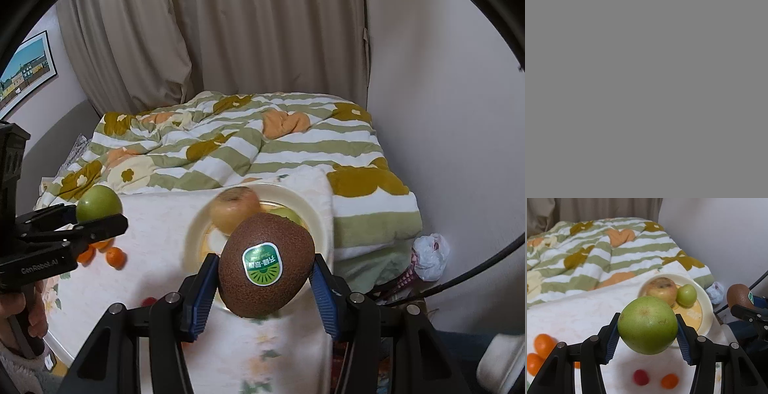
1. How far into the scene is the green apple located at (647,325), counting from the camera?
8.2cm
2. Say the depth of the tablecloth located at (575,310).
25.6cm
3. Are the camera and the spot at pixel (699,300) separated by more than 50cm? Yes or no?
no
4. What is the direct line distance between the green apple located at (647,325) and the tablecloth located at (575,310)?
24.9cm
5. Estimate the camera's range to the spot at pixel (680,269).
37.8cm
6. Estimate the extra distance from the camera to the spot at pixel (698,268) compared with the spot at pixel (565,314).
29.5cm
